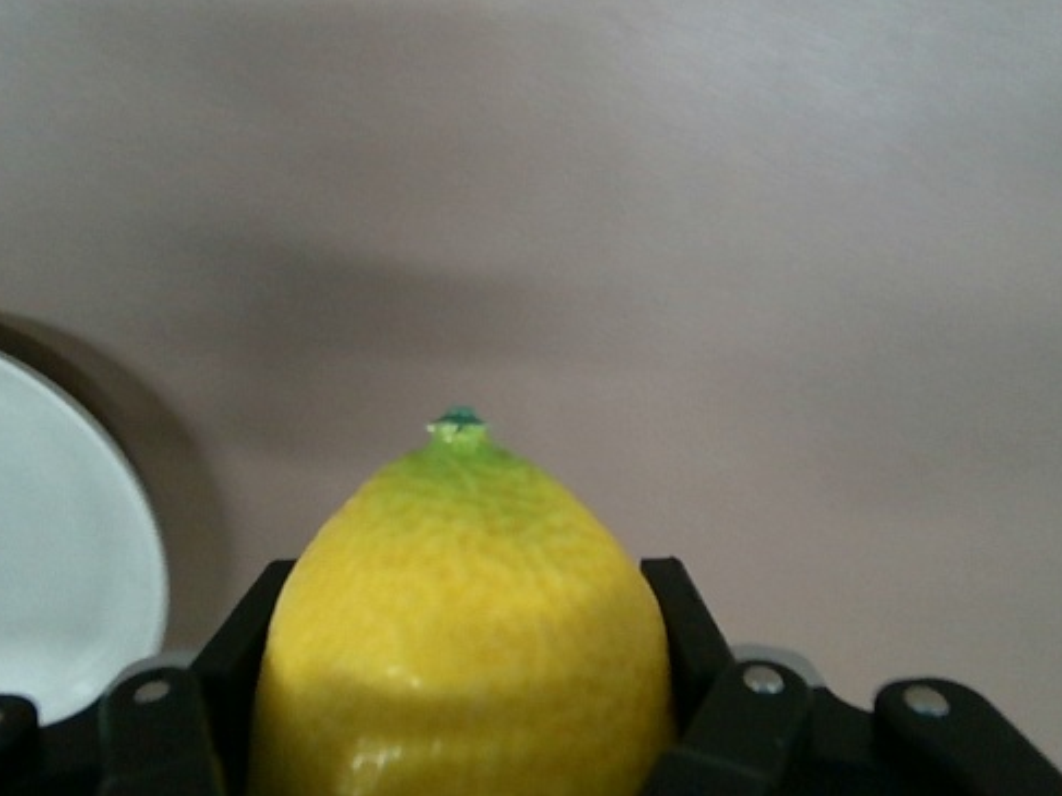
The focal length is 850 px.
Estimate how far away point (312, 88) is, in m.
0.289
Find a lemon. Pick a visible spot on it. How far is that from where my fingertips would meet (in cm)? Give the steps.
Where the fingertips would meet: at (477, 585), depth ≈ 16.4 cm
Lemon: at (467, 644), depth ≈ 9.8 cm
Ahead = object depth - fingertip depth = 9.8 - 16.4 = -6.6 cm
Right of the fingertips ≈ 0.3 cm
Down from the fingertips ≈ -1.7 cm
Distance = sqrt(ahead^2 + right^2 + down^2) = sqrt((-6.6)^2 + 0.3^2 + (-1.7)^2) = 6.8 cm
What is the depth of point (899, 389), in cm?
31.3
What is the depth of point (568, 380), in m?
0.314
